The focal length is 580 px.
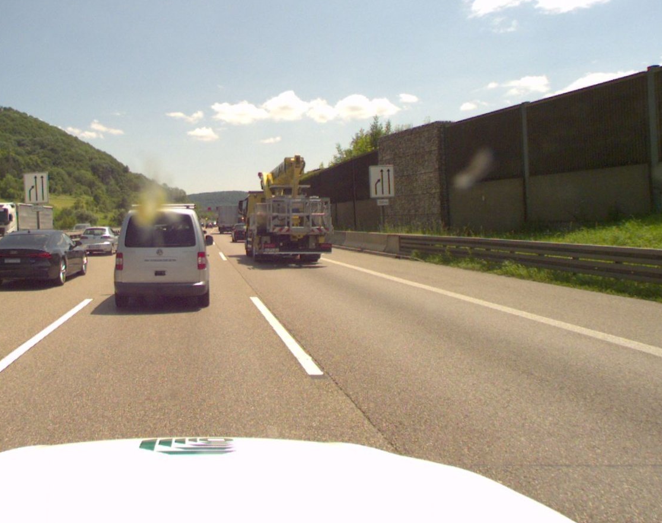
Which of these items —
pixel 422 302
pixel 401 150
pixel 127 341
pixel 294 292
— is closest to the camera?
pixel 127 341

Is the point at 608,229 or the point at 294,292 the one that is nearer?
the point at 294,292

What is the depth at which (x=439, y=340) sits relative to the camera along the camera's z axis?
776 cm

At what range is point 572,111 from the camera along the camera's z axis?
22692 millimetres

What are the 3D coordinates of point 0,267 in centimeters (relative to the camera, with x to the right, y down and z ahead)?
(-757, 19, 1183)

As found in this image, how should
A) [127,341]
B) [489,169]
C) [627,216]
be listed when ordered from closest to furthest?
[127,341]
[627,216]
[489,169]

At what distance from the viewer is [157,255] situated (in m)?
9.33

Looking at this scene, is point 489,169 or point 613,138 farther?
point 489,169

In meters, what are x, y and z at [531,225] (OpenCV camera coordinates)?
(7.12, -1.44, 24.58)

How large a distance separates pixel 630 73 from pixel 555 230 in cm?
526

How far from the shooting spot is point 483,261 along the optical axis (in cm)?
1860

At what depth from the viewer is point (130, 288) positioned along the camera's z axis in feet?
30.4

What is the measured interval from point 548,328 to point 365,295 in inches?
155

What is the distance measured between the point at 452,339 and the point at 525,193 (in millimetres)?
18379

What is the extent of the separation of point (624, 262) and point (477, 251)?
528cm

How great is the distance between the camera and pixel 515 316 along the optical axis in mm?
9869

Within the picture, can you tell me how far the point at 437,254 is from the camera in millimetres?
21870

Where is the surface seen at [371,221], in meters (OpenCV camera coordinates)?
(1.96, -2.39, 35.81)

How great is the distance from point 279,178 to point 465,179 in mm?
9963

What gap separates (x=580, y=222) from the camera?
2292 cm

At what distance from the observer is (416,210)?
3108 cm

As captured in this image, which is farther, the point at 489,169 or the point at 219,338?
the point at 489,169

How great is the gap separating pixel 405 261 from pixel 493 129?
25.6 feet
